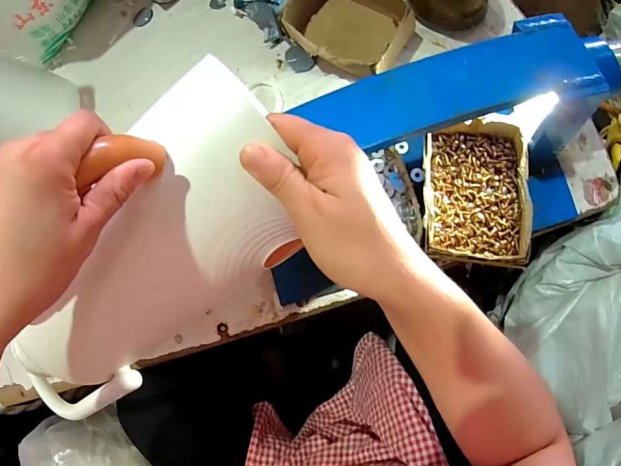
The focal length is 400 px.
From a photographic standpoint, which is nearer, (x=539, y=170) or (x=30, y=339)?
(x=30, y=339)

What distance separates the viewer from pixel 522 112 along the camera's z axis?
36.5 cm

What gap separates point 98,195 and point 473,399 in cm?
27.8

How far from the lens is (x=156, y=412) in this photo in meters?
0.465

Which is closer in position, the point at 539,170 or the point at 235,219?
the point at 235,219

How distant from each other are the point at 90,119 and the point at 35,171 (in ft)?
0.164

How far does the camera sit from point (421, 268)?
23.1 cm

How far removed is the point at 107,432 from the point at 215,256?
0.520m

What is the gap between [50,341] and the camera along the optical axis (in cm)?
26.8

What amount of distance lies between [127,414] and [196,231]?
38.1cm

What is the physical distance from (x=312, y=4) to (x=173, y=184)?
1.160 feet

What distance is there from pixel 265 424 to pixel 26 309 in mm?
454

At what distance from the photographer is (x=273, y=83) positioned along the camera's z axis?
491 mm

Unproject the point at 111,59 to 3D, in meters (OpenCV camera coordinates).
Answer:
(-0.314, -0.315, 0.580)

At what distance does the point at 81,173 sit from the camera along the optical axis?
0.594 ft

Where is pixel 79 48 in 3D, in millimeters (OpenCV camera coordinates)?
(-402, -377, 612)

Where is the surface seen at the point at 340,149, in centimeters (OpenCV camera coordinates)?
(1.8, -4.7, 22.1)

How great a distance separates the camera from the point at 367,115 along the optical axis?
0.266m

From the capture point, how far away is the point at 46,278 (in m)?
0.163

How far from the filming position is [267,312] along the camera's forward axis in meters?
0.456
